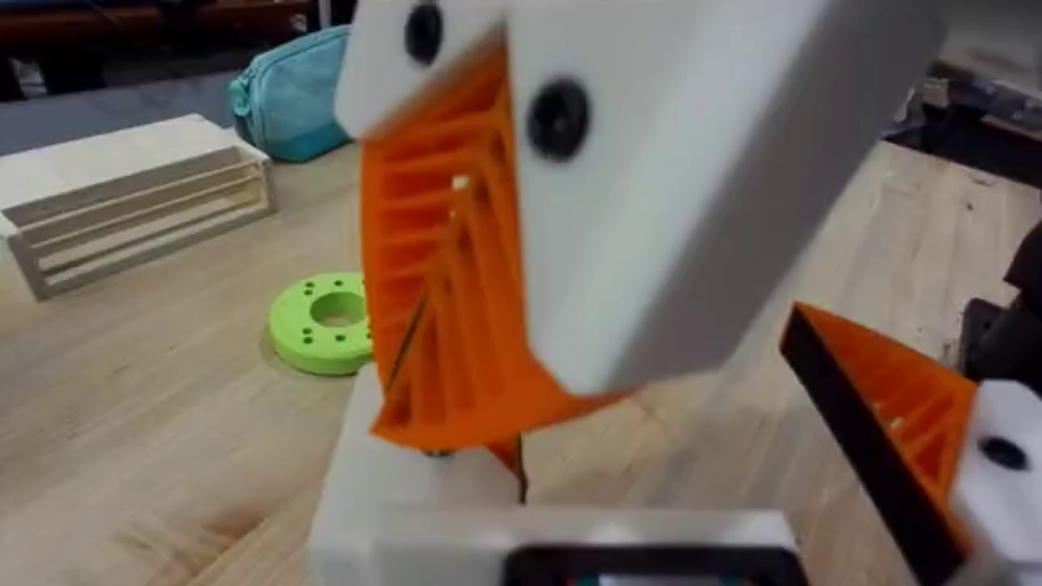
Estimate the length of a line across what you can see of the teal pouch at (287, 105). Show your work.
Real size ~ 11.2 cm
Opposite edges: (287, 160), (289, 42)
Size in pixels = sqrt((289 - 287)**2 + (160 - 42)**2) = 118 px
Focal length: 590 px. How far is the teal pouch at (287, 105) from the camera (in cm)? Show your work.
Distance from the camera = focal length * real size / size in pixels = 590 * 11.2 / 118 = 56.0 cm
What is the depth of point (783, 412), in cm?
39.7
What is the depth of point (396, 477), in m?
0.108
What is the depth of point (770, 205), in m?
0.074
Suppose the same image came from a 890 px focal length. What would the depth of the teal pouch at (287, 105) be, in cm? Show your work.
Distance from the camera = focal length * real size / size in pixels = 890 * 11.2 / 118 = 84.5 cm
